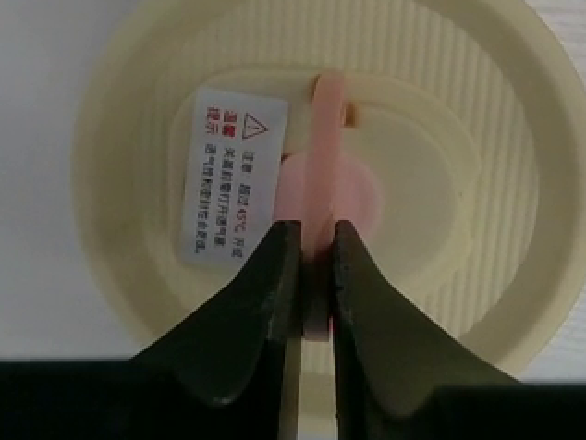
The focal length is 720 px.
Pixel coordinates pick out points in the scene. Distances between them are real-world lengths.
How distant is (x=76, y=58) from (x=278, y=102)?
0.269ft

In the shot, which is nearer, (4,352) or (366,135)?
(366,135)

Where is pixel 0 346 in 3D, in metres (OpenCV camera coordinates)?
(-0.100, 0.043, 0.253)

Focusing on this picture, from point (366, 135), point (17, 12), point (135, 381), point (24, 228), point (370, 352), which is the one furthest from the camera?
point (24, 228)

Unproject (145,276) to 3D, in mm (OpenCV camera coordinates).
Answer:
(-36, 13, 178)

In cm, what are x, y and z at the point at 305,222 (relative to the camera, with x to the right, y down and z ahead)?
(0.3, 0.0, 15.1)

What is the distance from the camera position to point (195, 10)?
0.514 ft

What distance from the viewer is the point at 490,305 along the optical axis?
0.17 m

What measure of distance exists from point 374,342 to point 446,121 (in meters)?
0.09

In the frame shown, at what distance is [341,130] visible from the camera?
15.9 cm

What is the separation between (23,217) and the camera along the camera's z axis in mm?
234

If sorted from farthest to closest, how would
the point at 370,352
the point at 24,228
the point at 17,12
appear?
the point at 24,228
the point at 17,12
the point at 370,352

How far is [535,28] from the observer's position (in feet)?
0.49

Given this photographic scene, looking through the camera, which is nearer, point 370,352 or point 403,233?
point 370,352

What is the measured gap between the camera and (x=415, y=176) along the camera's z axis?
165 millimetres

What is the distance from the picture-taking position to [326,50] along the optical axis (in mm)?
160

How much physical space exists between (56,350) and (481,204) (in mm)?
158

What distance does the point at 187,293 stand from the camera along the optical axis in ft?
0.59

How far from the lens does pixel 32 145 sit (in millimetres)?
224

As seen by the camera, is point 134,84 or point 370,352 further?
point 134,84

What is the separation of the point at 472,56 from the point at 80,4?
0.12 m

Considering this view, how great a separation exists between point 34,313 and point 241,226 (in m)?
0.11

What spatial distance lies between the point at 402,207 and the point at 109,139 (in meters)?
0.07
